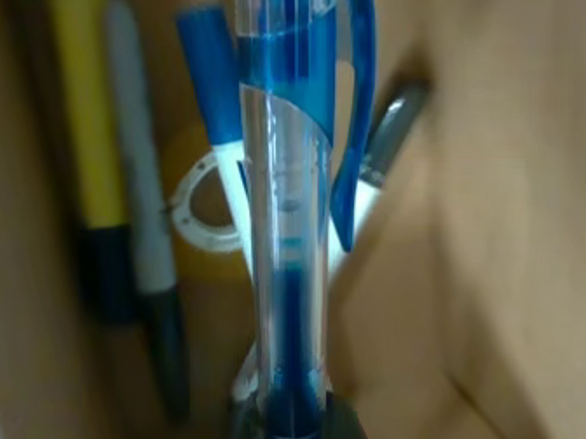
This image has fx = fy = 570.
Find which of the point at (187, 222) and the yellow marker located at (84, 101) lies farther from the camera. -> point at (187, 222)
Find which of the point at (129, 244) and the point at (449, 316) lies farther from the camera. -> point at (449, 316)
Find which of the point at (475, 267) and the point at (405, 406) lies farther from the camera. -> point at (405, 406)
